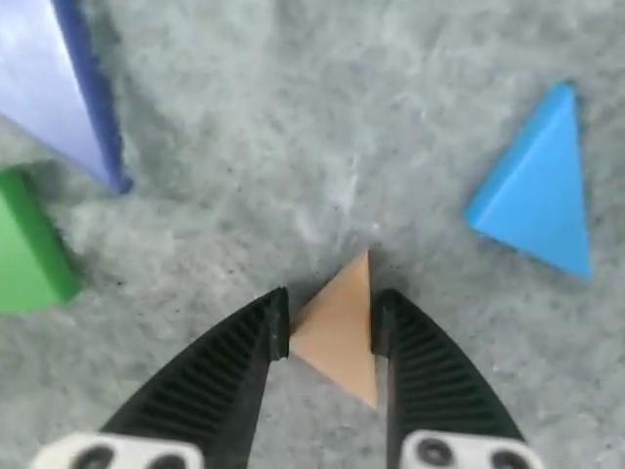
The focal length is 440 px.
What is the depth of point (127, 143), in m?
0.106
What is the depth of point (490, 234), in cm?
11.1
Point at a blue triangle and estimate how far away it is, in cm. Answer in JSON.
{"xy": [541, 191], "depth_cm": 10.6}
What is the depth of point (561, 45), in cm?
9.4
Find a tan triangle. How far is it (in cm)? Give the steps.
Pixel: (336, 337)
Edge pixels: (290, 333), (370, 328)
Apparent size = √((370 - 290)² + (333 - 328)²) = 80 px
Real size ≈ 2.3 cm
Distance = focal length · real size / apparent size = 440 · 2.3 / 80 = 12.6 cm
